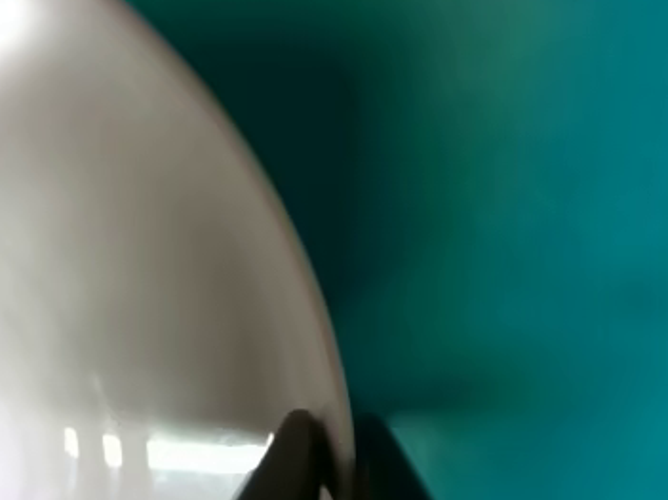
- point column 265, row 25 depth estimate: 3.5 in
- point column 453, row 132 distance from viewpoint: 3.7 in
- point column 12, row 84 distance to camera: 3.5 in
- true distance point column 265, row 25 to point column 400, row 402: 2.5 in
